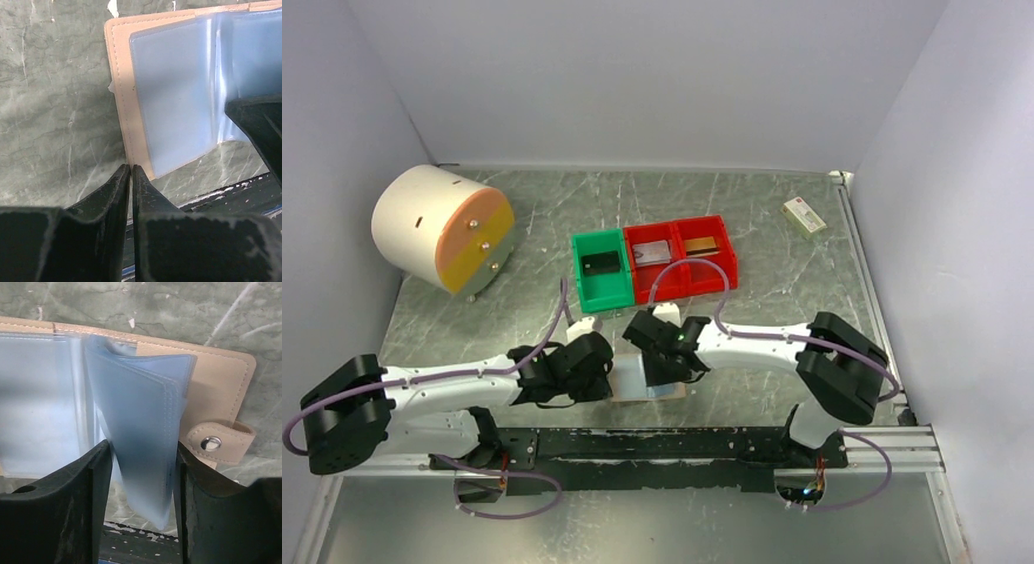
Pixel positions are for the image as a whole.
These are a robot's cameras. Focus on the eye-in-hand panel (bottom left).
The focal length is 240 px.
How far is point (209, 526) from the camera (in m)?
0.062
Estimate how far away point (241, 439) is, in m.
0.145
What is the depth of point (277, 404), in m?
0.133
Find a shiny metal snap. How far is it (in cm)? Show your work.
Position in the image: (213, 442)
Edges: (200, 444), (221, 444)
Size in the image = 221 − 200 = 21 px
Physical size ≈ 1.3 cm
Depth = focal length × physical size ÷ size in the image = 240 × 1.3 ÷ 21 = 14.9 cm
